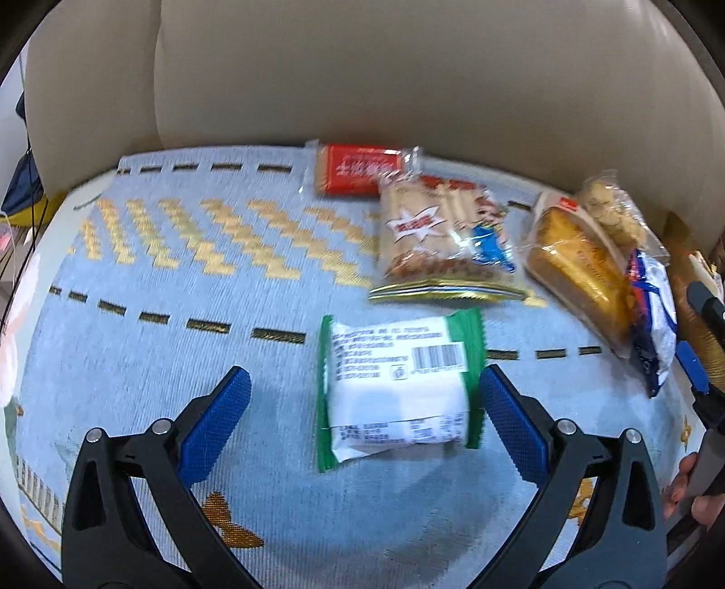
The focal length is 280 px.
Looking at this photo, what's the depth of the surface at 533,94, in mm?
Somewhere near 125 millimeters.

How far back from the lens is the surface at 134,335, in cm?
Looks like 11.6 centimeters.

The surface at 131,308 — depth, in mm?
Roughly 123 millimeters.

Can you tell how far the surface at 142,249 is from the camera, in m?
About 0.145 meters.

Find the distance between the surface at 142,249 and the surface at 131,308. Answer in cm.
The distance is about 4.6 centimeters.

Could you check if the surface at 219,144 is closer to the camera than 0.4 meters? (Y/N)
Y

